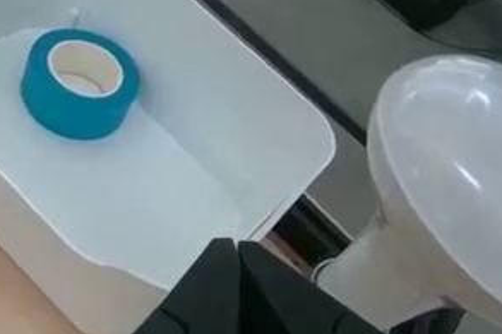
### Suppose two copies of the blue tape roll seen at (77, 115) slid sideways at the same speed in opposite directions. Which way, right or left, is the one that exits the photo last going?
right

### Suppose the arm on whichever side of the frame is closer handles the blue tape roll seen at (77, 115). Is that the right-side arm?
no

